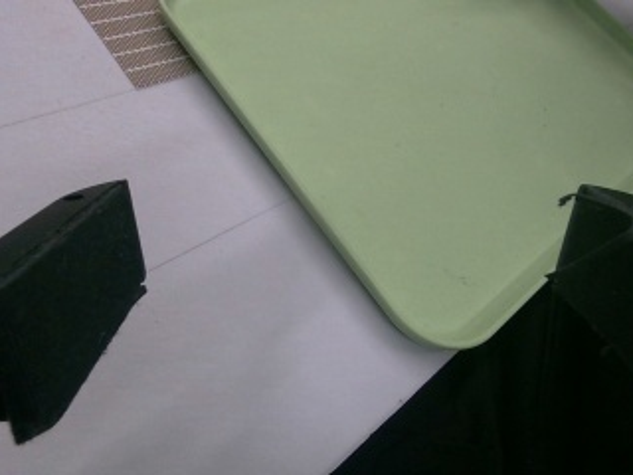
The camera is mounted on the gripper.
Input: Checking: how far is point (351,452) from my camera right now in mm?
Output: Approximately 167 millimeters.
Input: Taking 540 millimeters as the threshold, is point (604,36) beyond it from the camera?
Output: No.
Input: how far away is point (446,246) from point (604,36)
I need it in mm.
Output: Approximately 316 millimeters.
Input: Check which of point (218,52) and the white table cover at (50,101) is farther from the camera.
Output: Point (218,52).
Input: Quick one: depth of point (107,289) in mm?
Output: Approximately 78 millimeters.
Input: Which of the two, point (337,454) or point (420,380), is further from the camera?
Output: Point (420,380).
Input: Compute the depth of point (446,246) in camera coordinates. I need it in mm.
Output: Approximately 225 millimeters.
